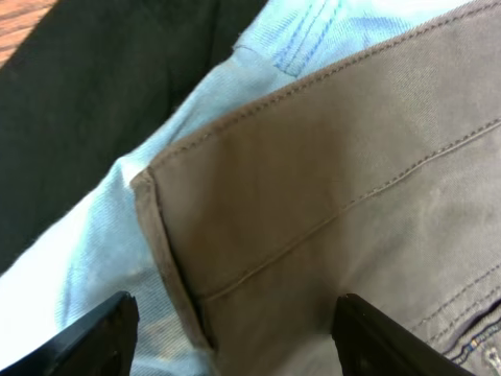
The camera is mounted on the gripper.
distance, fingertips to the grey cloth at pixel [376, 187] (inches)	2
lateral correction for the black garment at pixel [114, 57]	left
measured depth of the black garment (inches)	4
